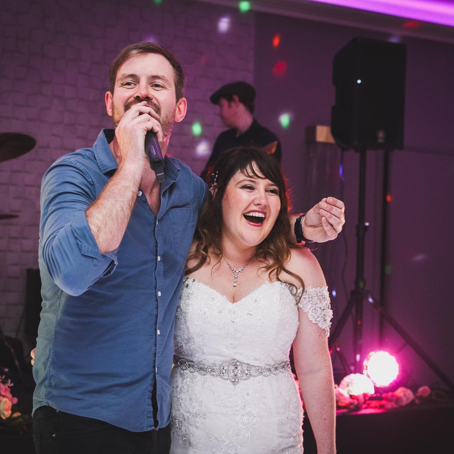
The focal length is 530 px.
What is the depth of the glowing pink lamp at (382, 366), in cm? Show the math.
Endpoints: (380, 350), (380, 387)
Actual size ≈ 22.3 cm
Size in pixels = 387 - 350 = 37 px
Distance = focal length × actual size / size in pixels = 530 × 22.3 / 37 = 319.4 cm
